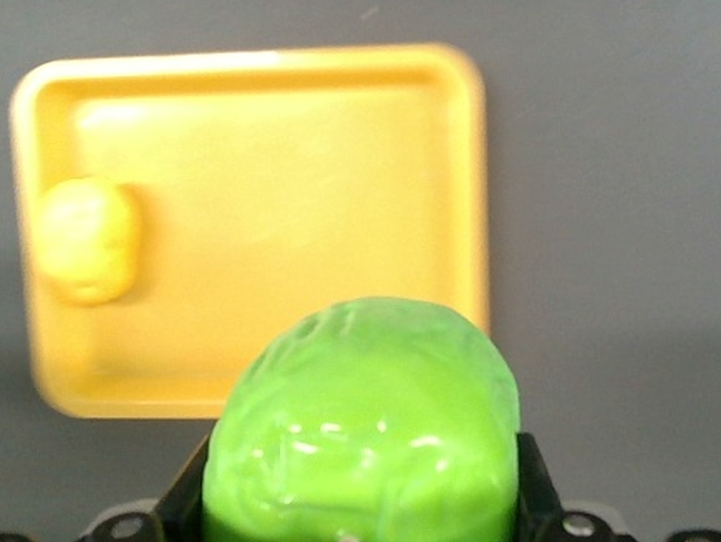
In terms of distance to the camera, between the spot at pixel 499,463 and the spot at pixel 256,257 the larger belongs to the spot at pixel 256,257.
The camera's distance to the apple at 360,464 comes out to 12.1 cm.
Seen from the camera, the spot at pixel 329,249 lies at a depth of 49.1 cm.
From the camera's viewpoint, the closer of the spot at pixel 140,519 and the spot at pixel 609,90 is the spot at pixel 140,519.
